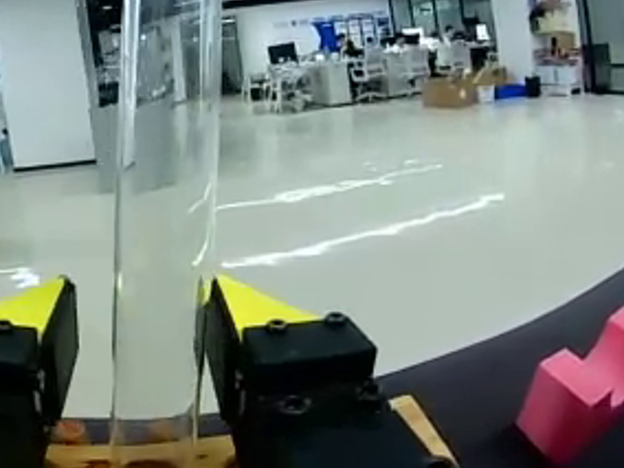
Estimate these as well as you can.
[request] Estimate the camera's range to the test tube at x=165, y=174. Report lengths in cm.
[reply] Roughly 8.5 cm from the viewpoint.
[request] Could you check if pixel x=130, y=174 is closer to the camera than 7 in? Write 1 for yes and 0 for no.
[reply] 1
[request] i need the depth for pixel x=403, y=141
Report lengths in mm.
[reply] Roughly 4312 mm.
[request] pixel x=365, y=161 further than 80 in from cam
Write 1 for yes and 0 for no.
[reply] 1
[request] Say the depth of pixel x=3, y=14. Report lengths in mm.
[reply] 3590 mm from the camera.
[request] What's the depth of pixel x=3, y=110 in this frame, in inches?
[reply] Maybe 158.7 in.
